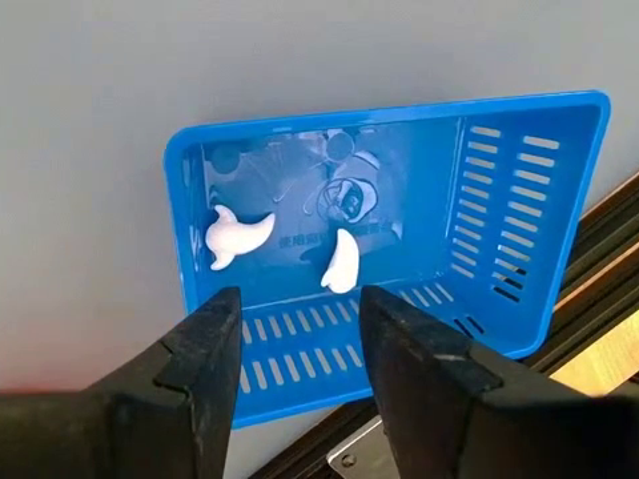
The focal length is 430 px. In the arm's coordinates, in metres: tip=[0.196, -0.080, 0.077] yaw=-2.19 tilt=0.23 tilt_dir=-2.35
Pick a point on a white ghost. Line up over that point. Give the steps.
White ghost: pixel (233, 238)
Spot straight below the gripper: (236, 207)
Error right in the image: about -0.002 m
Error up in the image: about -0.013 m
Image right, in the arm's axes = (cos(yaw), sin(yaw)) = (cos(-2.19), sin(-2.19)) = (-0.580, -0.814)
Image up, in the arm's axes = (-sin(yaw), cos(yaw)) = (0.814, -0.580)
Move = error right * image right + error up * image up = -0.002 * (-0.580, -0.814) + (-0.013) * (0.814, -0.580) = (-0.009, 0.009) m
Target = tip + move = (0.196, -0.080) + (-0.009, 0.009) = (0.187, -0.071) m
Distance to move = sqrt((-0.009)^2 + 0.009^2) = 0.013 m
Lined up to begin with (within 0.02 m)? 0.013 < 0.02, so yes
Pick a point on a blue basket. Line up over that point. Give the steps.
Blue basket: pixel (450, 180)
Spot straight below the gripper: (236, 207)
Error right in the image: about 0.106 m
Error up in the image: about 0.006 m
Image right, in the arm's axes = (cos(yaw), sin(yaw)) = (cos(-2.19), sin(-2.19)) = (-0.580, -0.814)
Image up, in the arm's axes = (-sin(yaw), cos(yaw)) = (0.814, -0.580)
Move = error right * image right + error up * image up = 0.106 * (-0.580, -0.814) + 0.006 * (0.814, -0.580) = (-0.057, -0.090) m
Target = tip + move = (0.196, -0.080) + (-0.057, -0.090) = (0.139, -0.170) m
Distance to move = sqrt((-0.057)^2 + (-0.090)^2) = 0.107 m
Lined up to begin with (within 0.02 m)? 0.107 >= 0.02, so no
